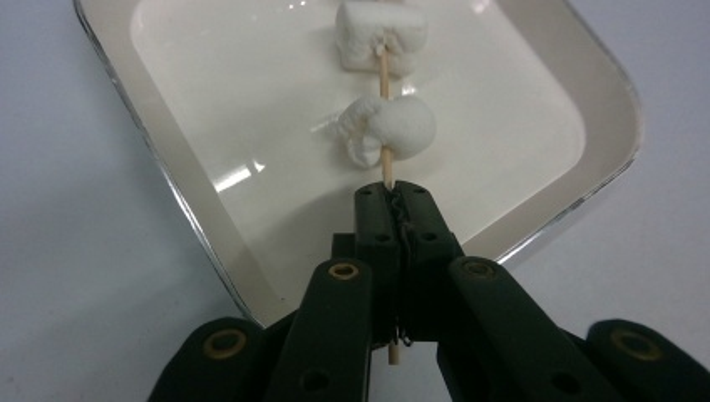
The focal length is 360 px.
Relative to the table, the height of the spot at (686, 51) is 0.0 centimetres.
